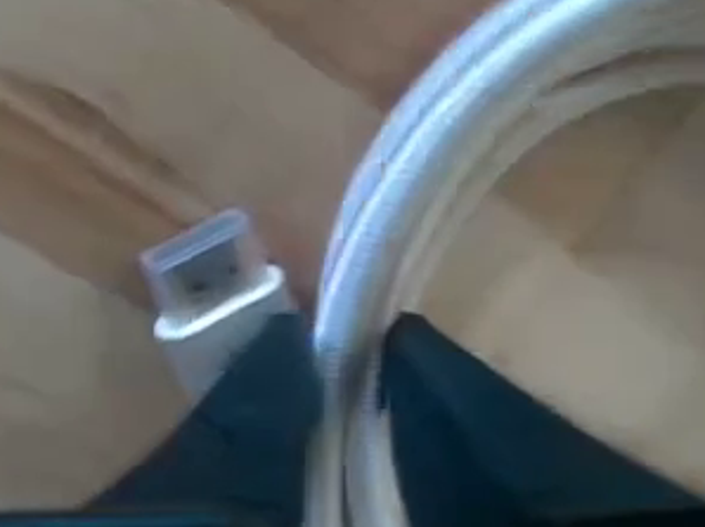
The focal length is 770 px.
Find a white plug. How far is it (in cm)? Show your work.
Position in the image: (216, 282)
Endpoints: (154, 335), (274, 265)
Size in pixels = √((274 - 154)² + (335 - 265)²) = 139 px
Physical size ≈ 1.9 cm
Distance = focal length × physical size / size in pixels = 770 × 1.9 / 139 = 10.5 cm
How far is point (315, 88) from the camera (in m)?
0.10
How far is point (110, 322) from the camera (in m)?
0.11
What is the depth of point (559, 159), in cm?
10.8
